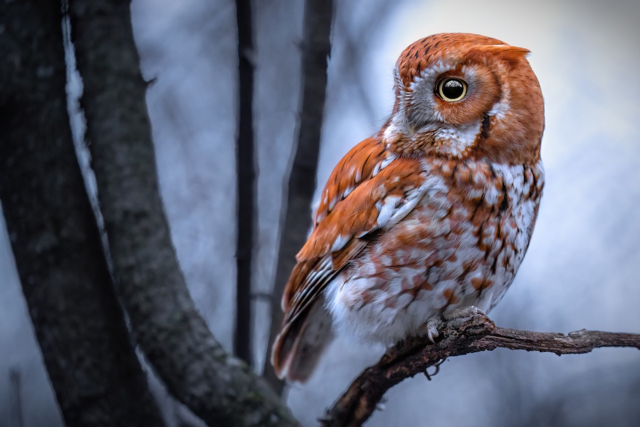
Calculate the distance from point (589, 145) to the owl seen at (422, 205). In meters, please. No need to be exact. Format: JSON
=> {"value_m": 0.16}
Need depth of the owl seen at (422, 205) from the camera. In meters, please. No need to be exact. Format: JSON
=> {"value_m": 0.37}
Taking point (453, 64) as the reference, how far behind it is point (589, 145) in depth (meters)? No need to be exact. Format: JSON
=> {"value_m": 0.11}
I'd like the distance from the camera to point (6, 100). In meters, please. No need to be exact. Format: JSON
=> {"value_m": 0.39}
